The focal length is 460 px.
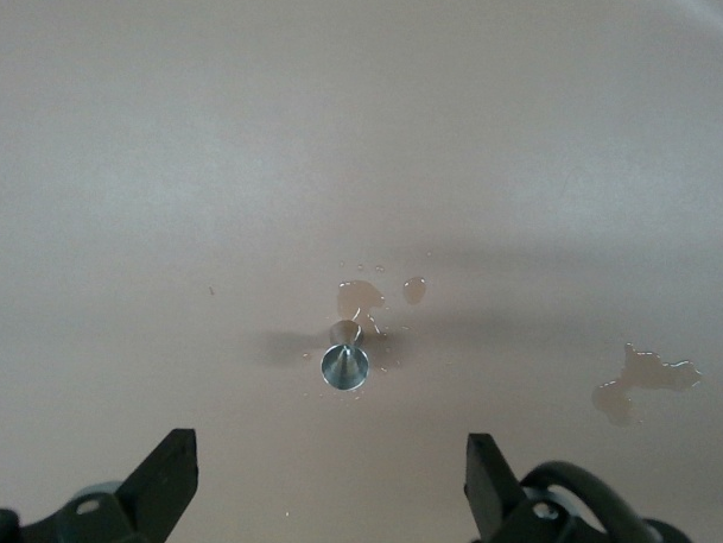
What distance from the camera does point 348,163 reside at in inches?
21.43

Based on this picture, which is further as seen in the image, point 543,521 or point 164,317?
point 164,317

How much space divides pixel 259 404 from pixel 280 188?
0.27m

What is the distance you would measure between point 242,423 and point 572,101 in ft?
1.84

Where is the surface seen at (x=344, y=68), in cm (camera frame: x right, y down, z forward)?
(-1.9, -23.3, 53.1)

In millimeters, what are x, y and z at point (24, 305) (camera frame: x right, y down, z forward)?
(-409, 42, 552)

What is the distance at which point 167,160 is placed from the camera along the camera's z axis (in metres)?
0.54

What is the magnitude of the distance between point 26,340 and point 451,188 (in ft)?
1.80

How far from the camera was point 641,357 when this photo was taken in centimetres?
58.7

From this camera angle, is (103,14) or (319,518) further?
(319,518)

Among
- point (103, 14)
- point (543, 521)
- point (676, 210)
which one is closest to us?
point (543, 521)

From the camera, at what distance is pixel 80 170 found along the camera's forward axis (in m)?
0.54

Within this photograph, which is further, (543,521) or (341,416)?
(341,416)

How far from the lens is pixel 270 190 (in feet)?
1.79

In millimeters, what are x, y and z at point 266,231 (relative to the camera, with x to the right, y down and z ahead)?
(-113, -48, 550)

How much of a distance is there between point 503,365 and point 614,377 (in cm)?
14.7

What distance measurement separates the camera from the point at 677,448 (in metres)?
0.60

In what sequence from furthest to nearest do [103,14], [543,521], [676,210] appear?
[676,210] → [103,14] → [543,521]

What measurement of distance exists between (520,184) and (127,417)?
566 millimetres

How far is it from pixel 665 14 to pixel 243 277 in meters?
0.58

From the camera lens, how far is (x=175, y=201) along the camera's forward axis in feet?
1.78

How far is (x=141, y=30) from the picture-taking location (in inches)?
20.43

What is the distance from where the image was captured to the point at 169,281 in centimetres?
55.4
